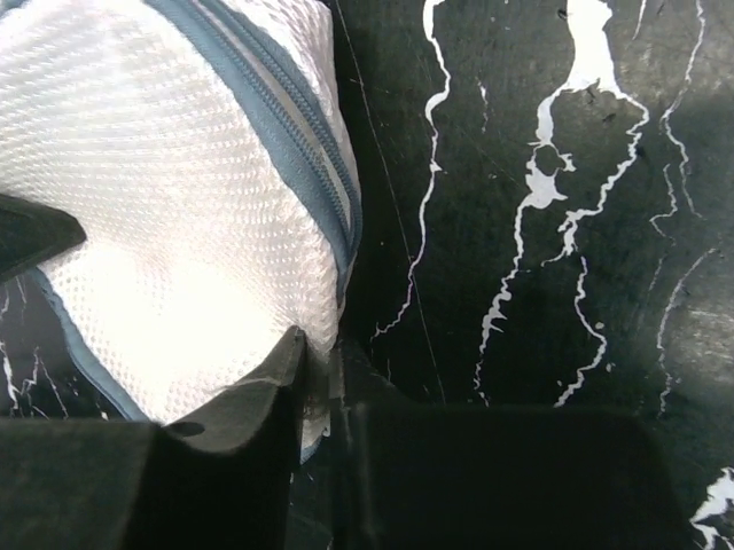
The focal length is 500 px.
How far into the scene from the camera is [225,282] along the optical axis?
163 millimetres

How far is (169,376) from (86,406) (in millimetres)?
110

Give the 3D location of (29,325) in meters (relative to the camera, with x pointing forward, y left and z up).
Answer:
(0.270, 0.191, -0.029)

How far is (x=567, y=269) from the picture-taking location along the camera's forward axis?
0.13m

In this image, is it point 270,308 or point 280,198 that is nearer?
point 280,198

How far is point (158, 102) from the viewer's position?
13.4 cm

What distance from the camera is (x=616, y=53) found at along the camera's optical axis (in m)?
0.11

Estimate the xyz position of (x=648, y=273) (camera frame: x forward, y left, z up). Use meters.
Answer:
(0.119, -0.066, 0.000)

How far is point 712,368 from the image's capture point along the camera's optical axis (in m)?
0.12

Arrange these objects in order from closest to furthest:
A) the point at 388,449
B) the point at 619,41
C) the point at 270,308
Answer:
1. the point at 388,449
2. the point at 619,41
3. the point at 270,308

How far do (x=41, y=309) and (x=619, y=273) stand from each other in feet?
0.90

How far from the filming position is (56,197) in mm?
180

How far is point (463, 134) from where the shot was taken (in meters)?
0.13

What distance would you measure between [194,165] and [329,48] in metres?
0.05

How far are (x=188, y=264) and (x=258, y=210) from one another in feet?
0.16

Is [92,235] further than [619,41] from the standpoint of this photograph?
Yes

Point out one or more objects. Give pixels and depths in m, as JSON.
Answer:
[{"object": "zipper", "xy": [282, 138], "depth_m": 0.120}]

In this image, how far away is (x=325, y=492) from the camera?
186mm
